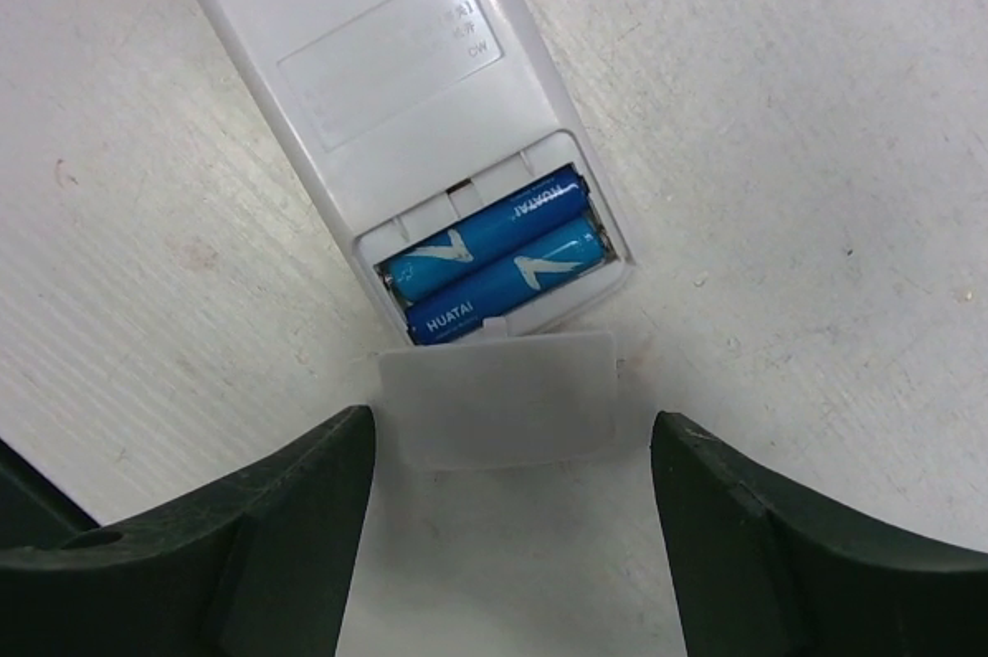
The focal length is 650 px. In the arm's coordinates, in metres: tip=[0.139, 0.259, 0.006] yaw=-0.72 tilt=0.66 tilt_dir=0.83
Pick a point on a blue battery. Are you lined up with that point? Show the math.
Blue battery: at (524, 215)
Where the gripper would land if lowered straight down: (510, 426)
Offset right in the image ≈ 0.002 m
Offset up in the image ≈ 0.047 m
Image right, in the arm's axes = (cos(yaw), sin(yaw)) = (cos(-0.72), sin(-0.72)) = (0.752, -0.659)
Image up, in the arm's axes = (-sin(yaw), cos(yaw)) = (0.659, 0.752)
Move = offset right × image right + offset up × image up = 0.002 × (0.752, -0.659) + 0.047 × (0.659, 0.752) = (0.032, 0.034) m
Target = tip + move = (0.139, 0.259) + (0.032, 0.034) = (0.171, 0.293) m
Length of the move = √(0.032² + 0.034²) = 0.047 m
Lined up (within 0.02 m)? 0.047 ≥ 0.02, so no
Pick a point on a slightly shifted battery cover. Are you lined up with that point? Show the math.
Slightly shifted battery cover: at (529, 400)
Where the gripper would land if lowered straight down: (510, 426)
Offset right in the image ≈ 0.004 m
Offset up in the image ≈ 0.008 m
Image right, in the arm's axes = (cos(yaw), sin(yaw)) = (cos(-0.72), sin(-0.72)) = (0.752, -0.659)
Image up, in the arm's axes = (-sin(yaw), cos(yaw)) = (0.659, 0.752)
Move = offset right × image right + offset up × image up = 0.004 × (0.752, -0.659) + 0.008 × (0.659, 0.752) = (0.008, 0.003) m
Target = tip + move = (0.139, 0.259) + (0.008, 0.003) = (0.147, 0.262) m
Length of the move = √(0.008² + 0.003²) = 0.009 m
Lined up (within 0.02 m)? 0.009 < 0.02, so yes
